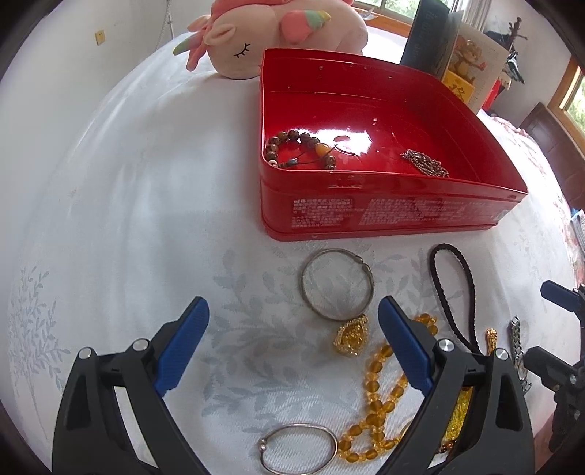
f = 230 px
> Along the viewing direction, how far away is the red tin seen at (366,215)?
13.6 centimetres
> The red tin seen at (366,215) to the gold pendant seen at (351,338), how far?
7.8 centimetres
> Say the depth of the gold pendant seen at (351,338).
12.7 centimetres
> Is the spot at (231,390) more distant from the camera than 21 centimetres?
no
